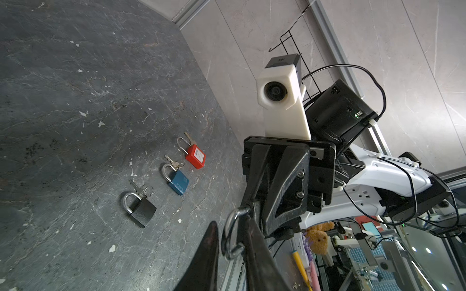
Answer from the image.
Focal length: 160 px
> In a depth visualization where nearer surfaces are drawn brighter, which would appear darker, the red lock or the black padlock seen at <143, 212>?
the red lock
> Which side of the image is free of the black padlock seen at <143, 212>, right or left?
right
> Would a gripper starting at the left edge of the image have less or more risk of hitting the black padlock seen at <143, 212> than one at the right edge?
more
